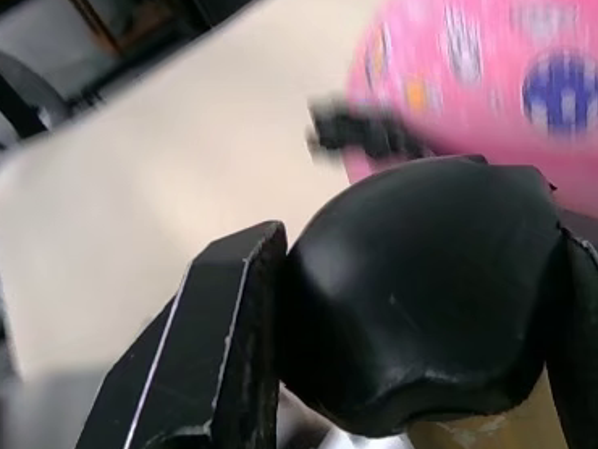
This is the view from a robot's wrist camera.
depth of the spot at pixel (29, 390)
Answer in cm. 23.9 centimetres
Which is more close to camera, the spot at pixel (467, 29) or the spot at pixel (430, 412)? the spot at pixel (430, 412)
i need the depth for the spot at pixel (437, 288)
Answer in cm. 7.3 centimetres
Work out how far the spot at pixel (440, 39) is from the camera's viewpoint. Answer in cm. 20.5 centimetres
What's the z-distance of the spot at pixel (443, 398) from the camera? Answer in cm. 6.9 centimetres
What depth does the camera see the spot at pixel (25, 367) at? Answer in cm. 43.0 centimetres
